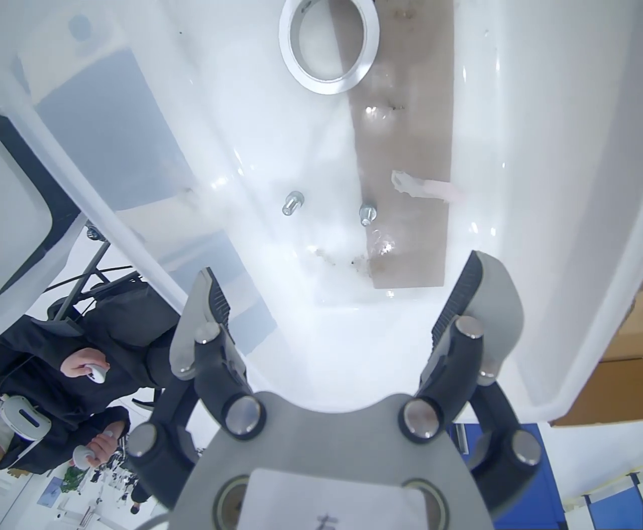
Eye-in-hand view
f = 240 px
the flat brown cardboard strip near (401,151) vs the spot at pixel (266,457) closest: The spot at pixel (266,457)
line length the flat brown cardboard strip near (401,151) to the spot at pixel (275,73): 90 millimetres
farther from viewpoint the spot at pixel (275,73) vs the spot at pixel (180,384): The spot at pixel (275,73)
distance from the spot at pixel (266,457) to the spot at pixel (491,210): 191 millimetres
viewer distance to the spot at pixel (265,206): 193 millimetres
distance between the spot at pixel (180,384) and the spot at pixel (265,206): 140 millimetres
